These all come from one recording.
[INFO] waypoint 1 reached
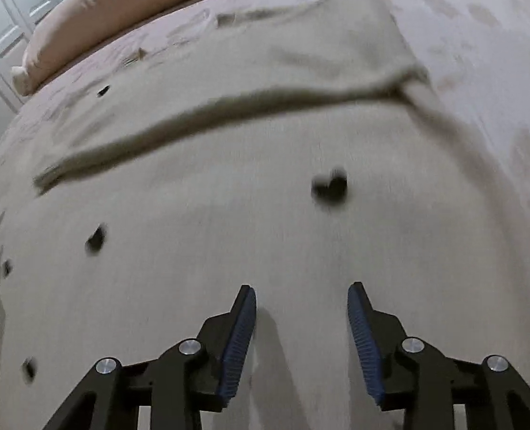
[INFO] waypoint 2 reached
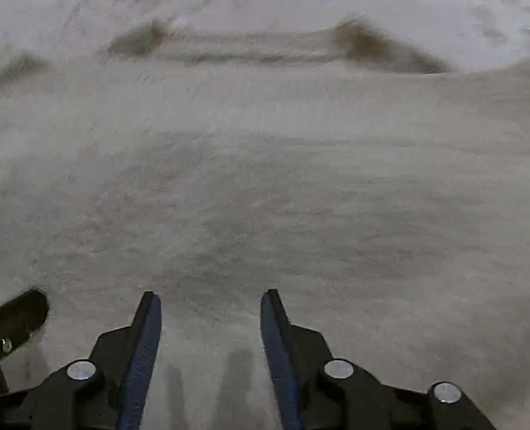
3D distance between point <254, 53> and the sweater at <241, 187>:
10.1 cm
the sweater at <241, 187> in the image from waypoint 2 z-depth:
18.6 cm
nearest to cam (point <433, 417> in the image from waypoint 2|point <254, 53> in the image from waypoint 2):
Point <433, 417> in the image from waypoint 2
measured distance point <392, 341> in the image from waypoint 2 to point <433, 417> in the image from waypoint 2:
8.9 cm
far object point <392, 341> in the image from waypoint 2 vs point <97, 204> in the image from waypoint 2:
Point <97, 204> in the image from waypoint 2
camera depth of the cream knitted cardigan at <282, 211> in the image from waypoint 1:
17.2 cm
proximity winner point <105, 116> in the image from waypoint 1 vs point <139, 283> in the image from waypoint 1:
Point <139, 283> in the image from waypoint 1
